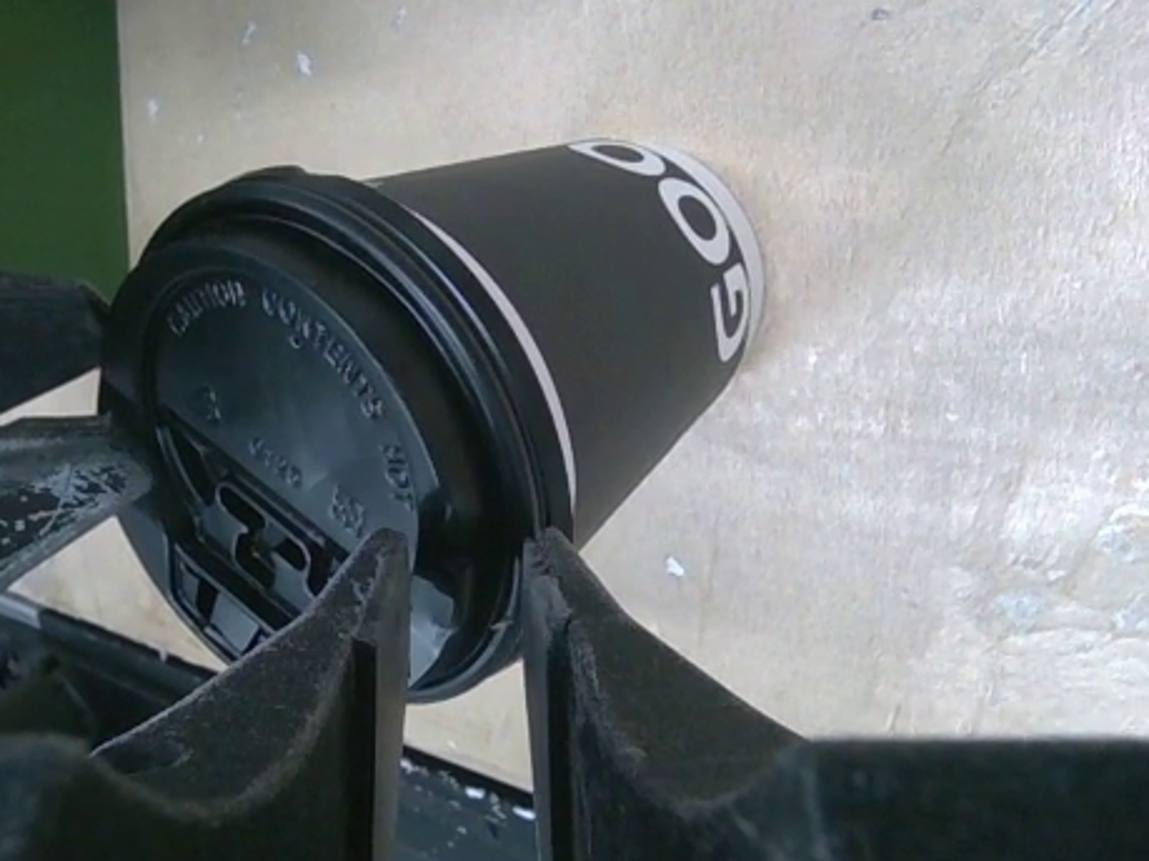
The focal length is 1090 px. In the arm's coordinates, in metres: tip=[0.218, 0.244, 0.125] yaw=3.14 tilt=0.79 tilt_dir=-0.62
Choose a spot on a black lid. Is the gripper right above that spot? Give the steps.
Black lid: at (289, 386)
Where the gripper would land: (471, 546)
Error right in the picture: about -0.029 m
Error up in the picture: about 0.018 m
Picture right, in the arm's axes = (cos(yaw), sin(yaw)) = (cos(3.14), sin(3.14)) = (-1.000, 0.002)
Picture up, in the arm's axes = (-sin(yaw), cos(yaw)) = (-0.002, -1.000)
Move = error right * picture right + error up * picture up = -0.029 * (-1.000, 0.002) + 0.018 * (-0.002, -1.000) = (0.029, -0.018) m
Target = tip + move = (0.218, 0.244) + (0.029, -0.018) = (0.247, 0.226) m
Distance to move = sqrt(0.029^2 + (-0.018)^2) = 0.034 m
Lined up (within 0.02 m)? 0.034 >= 0.02, so no
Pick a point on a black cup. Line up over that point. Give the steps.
Black cup: at (421, 354)
Where the gripper would land: (471, 546)
Error right in the picture: about -0.010 m
Error up in the picture: about 0.025 m
Picture right, in the arm's axes = (cos(yaw), sin(yaw)) = (cos(3.14), sin(3.14)) = (-1.000, 0.002)
Picture up, in the arm's axes = (-sin(yaw), cos(yaw)) = (-0.002, -1.000)
Move = error right * picture right + error up * picture up = -0.010 * (-1.000, 0.002) + 0.025 * (-0.002, -1.000) = (0.010, -0.025) m
Target = tip + move = (0.218, 0.244) + (0.010, -0.025) = (0.228, 0.219) m
Distance to move = sqrt(0.010^2 + (-0.025)^2) = 0.027 m
Lined up before moving (within 0.02 m)? 0.027 >= 0.02, so no
